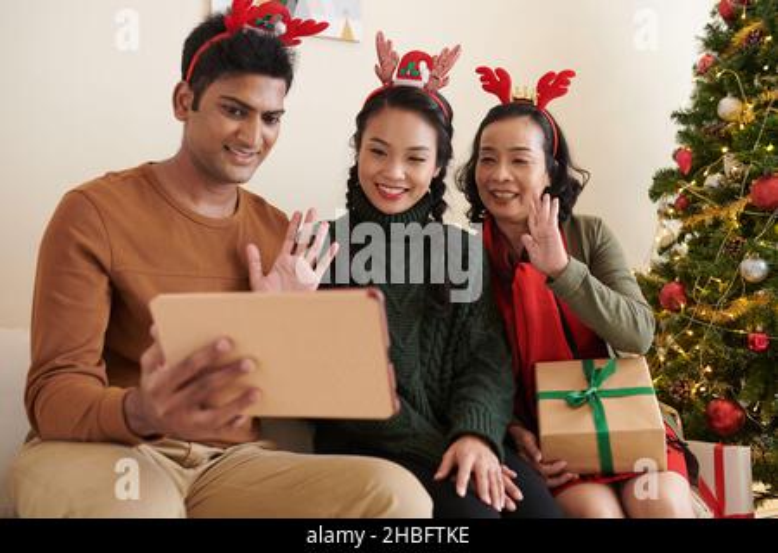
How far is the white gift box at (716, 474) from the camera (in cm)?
194.2
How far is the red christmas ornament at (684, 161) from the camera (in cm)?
271.5
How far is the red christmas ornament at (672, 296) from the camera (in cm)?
264.5
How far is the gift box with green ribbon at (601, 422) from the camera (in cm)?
167.5
